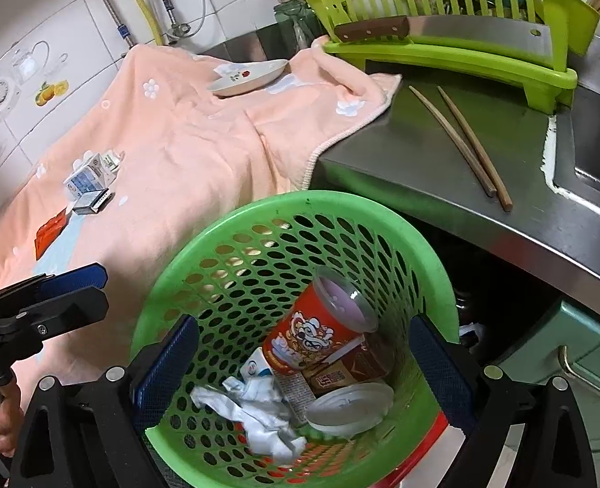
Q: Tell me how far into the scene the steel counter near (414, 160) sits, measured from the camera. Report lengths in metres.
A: Depth: 0.211 metres.
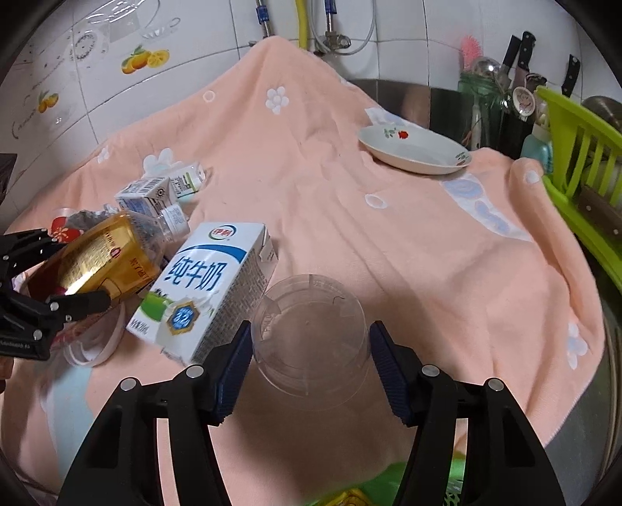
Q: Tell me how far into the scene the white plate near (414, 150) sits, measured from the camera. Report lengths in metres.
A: Depth: 0.342 metres.
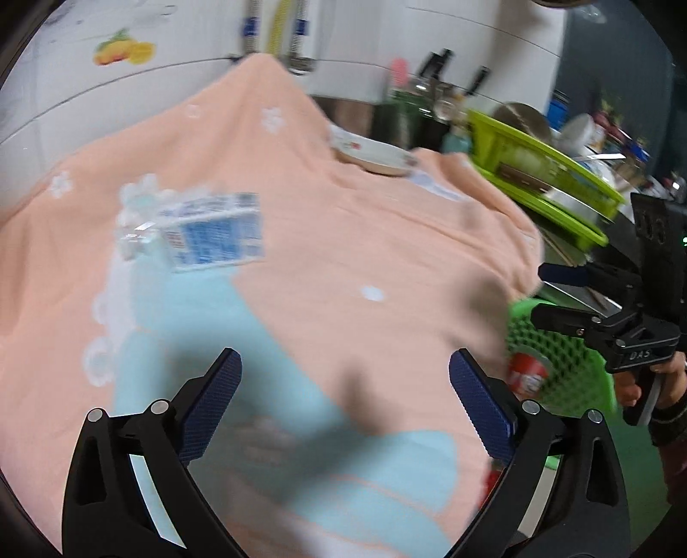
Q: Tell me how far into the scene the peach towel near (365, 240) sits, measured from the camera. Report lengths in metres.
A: Depth: 0.321 metres.
